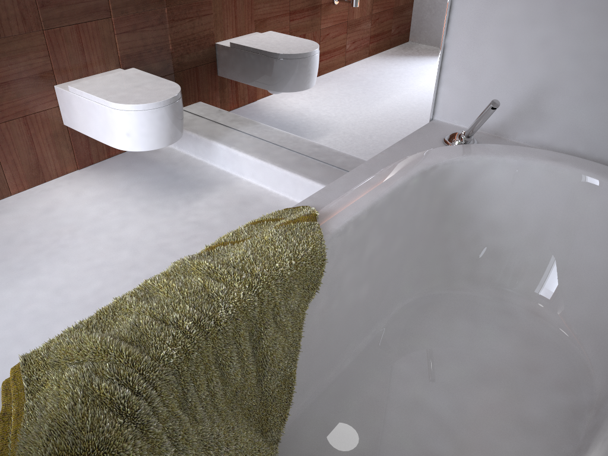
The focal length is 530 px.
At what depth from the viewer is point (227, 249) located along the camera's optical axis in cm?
115

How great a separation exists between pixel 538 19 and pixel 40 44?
1.86m

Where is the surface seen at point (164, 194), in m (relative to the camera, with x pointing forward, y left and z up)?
(2.31, 0.61, 0.15)

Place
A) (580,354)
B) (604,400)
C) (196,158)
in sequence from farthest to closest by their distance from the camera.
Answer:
(196,158)
(580,354)
(604,400)

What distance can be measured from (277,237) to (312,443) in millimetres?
494

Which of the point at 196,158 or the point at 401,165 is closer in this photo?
the point at 401,165

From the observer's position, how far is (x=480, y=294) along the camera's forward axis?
167 cm

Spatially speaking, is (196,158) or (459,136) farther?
(196,158)

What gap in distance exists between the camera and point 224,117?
260cm

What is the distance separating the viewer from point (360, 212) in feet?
4.28

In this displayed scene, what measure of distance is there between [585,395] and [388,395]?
508 millimetres

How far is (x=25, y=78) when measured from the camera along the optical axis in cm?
215

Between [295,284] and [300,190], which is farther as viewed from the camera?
[300,190]

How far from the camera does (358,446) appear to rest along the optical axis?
122 centimetres

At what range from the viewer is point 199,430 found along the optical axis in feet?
2.97

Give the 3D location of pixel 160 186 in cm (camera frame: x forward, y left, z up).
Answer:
(237, 65, 19)

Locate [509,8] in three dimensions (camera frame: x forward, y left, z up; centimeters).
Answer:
(158, -62, 66)

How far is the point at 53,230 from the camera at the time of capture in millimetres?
2064

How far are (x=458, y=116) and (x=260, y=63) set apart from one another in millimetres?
913

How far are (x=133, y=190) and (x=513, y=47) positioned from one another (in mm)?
1619

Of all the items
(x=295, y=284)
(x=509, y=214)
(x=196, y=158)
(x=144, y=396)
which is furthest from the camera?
(x=196, y=158)

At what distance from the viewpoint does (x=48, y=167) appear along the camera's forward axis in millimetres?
2362

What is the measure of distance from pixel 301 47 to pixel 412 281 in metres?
1.06
